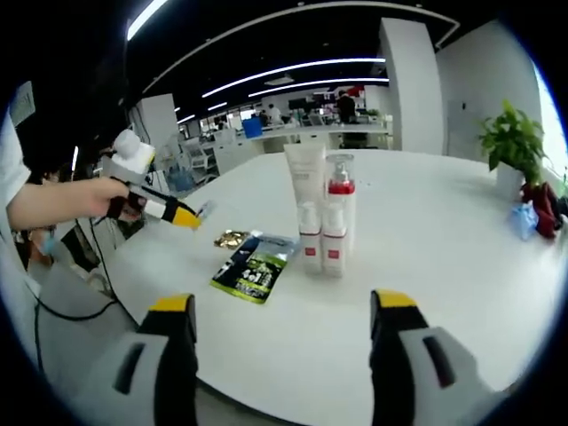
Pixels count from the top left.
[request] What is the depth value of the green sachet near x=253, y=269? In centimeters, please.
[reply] 30.3 cm
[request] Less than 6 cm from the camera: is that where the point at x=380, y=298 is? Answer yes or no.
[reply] no
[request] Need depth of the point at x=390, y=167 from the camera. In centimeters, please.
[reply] 66.5 cm
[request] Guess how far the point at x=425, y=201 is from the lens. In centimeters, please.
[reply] 39.7 cm
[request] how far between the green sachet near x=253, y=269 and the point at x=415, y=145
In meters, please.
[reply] 2.737 m
